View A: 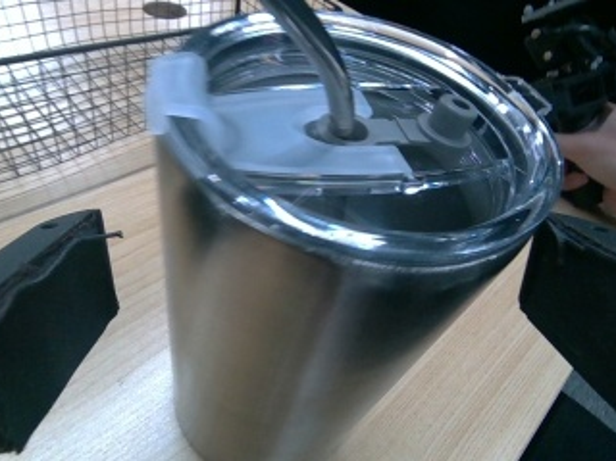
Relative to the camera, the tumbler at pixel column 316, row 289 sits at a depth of 7.5 cm.
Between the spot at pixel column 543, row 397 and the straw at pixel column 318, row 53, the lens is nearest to the straw at pixel column 318, row 53.
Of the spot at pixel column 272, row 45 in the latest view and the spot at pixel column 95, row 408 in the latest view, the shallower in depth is the spot at pixel column 272, row 45 in the latest view.
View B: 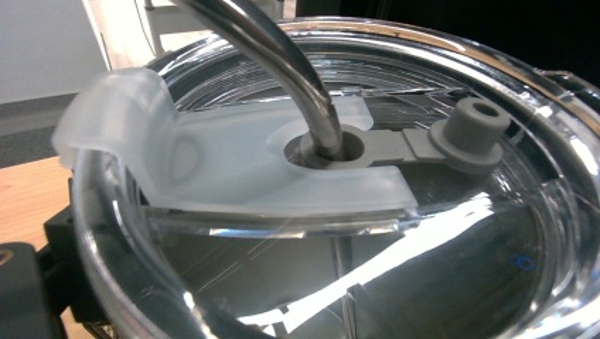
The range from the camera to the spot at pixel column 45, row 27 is 124.3 cm.
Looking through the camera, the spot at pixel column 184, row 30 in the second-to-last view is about 40.9 cm away.
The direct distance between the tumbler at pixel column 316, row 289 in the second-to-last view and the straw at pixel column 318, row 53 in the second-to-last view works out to 4.5 cm.
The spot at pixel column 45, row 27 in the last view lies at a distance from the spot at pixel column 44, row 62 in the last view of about 15.5 cm.
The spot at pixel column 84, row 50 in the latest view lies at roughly 135.6 cm from the camera.
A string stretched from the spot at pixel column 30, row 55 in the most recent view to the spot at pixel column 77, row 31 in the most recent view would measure 21.2 cm.
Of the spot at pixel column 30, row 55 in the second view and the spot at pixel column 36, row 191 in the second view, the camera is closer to the spot at pixel column 36, row 191 in the second view.
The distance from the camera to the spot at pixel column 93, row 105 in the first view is 32.2 cm.
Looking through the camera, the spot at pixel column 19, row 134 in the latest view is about 128.7 cm away.
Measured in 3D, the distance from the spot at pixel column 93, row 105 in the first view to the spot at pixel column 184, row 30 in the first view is 14.0 cm.
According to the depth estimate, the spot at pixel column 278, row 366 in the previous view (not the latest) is 9.8 cm from the camera.
